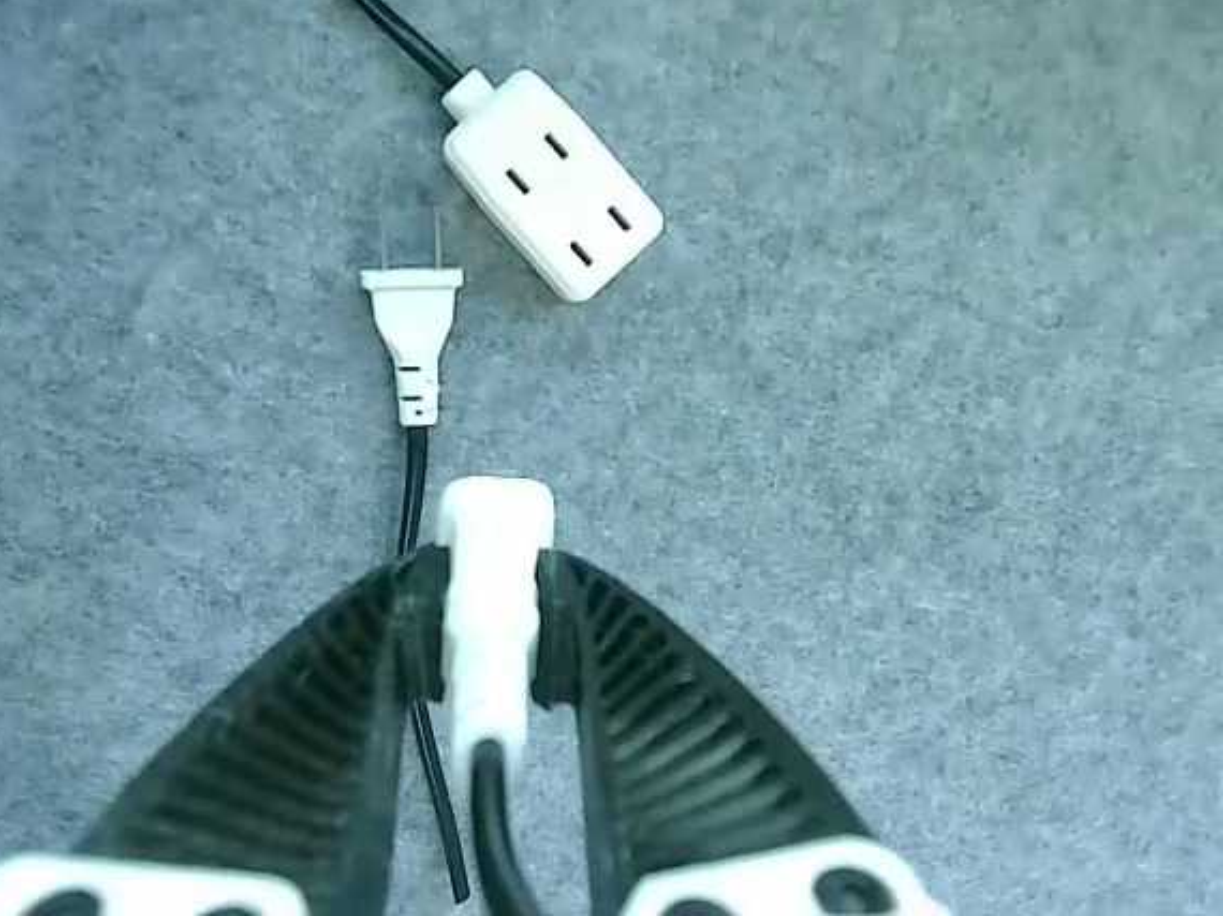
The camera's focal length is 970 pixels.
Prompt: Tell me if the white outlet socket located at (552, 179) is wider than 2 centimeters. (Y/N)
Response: Y

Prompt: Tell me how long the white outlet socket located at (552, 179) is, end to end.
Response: 5.8 centimeters

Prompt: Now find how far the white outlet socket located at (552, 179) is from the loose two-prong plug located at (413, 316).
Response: 4.6 centimeters

